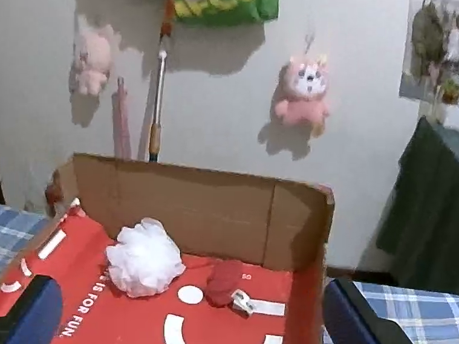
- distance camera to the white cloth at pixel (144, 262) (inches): 17.1
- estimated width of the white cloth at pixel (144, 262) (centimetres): 9.0
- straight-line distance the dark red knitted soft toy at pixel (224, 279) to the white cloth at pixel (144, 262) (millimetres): 102
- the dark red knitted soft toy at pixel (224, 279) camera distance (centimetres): 45.2
